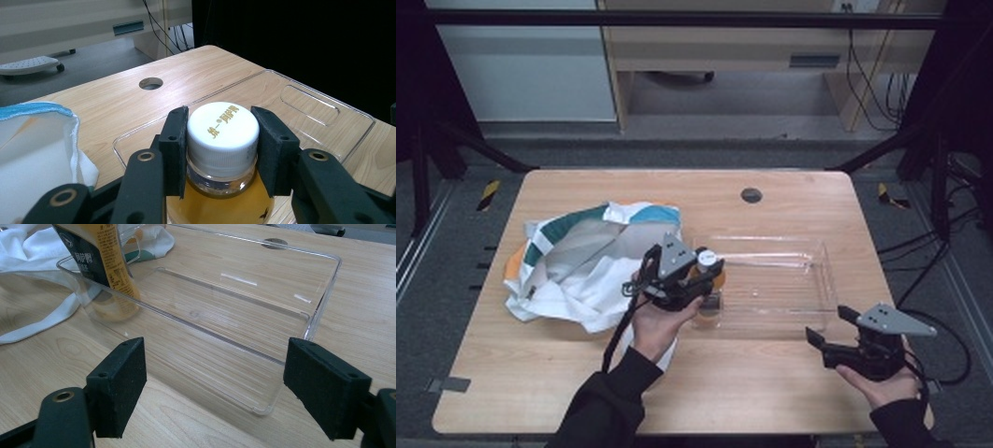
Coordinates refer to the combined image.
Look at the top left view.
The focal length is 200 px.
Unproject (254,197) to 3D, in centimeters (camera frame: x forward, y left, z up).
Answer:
(8.5, -2.4, -3.6)

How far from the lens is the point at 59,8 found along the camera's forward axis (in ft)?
3.537

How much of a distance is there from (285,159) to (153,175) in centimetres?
4.7

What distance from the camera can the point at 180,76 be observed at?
17.97 inches

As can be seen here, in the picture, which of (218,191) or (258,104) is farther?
(258,104)

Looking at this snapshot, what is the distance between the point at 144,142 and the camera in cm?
30.3

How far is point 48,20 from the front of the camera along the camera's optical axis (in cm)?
107.4

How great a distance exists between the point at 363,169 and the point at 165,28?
5.012 feet

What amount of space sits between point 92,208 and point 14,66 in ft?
6.386

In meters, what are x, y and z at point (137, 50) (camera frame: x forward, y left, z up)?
(1.983, 0.593, 0.609)

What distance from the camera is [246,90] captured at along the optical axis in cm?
41.6

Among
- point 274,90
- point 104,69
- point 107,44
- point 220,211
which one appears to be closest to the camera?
point 220,211

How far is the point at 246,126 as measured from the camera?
87mm

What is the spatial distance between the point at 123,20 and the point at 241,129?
146.6 centimetres

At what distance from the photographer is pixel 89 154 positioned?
0.930 ft

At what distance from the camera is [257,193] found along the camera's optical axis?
8.6 cm

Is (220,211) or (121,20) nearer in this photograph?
(220,211)

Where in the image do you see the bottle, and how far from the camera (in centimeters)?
(223, 140), 8.0 centimeters
